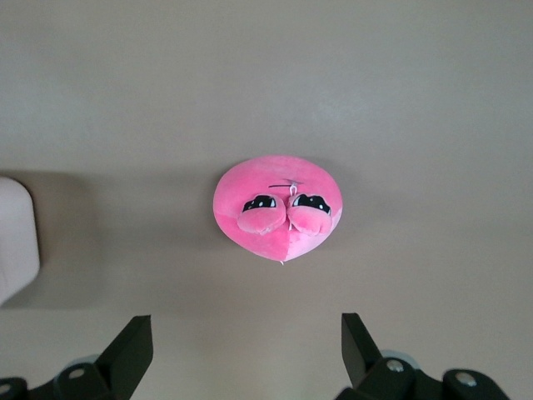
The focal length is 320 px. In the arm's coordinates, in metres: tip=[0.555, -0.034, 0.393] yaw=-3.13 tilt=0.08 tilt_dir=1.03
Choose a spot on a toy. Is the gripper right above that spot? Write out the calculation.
Toy: at (278, 203)
Where the gripper would land: (264, 222)
Gap right in the picture ≈ 0.016 m
Gap up in the picture ≈ 0.017 m
Picture right, in the arm's axes = (cos(yaw), sin(yaw)) = (cos(-3.13), sin(-3.13)) = (-1.000, -0.012)
Picture up, in the arm's axes = (-sin(yaw), cos(yaw)) = (0.012, -1.000)
Move = gap right · picture right + gap up · picture up = 0.016 · (-1.000, -0.012) + 0.017 · (0.012, -1.000) = (-0.016, -0.017) m
Goal = tip + move = (0.555, -0.034) + (-0.016, -0.017) = (0.539, -0.051) m
Distance to move = √((-0.016)² + (-0.017)²) = 0.023 m
Lined up (within 0.02 m)? 0.023 ≥ 0.02, so no
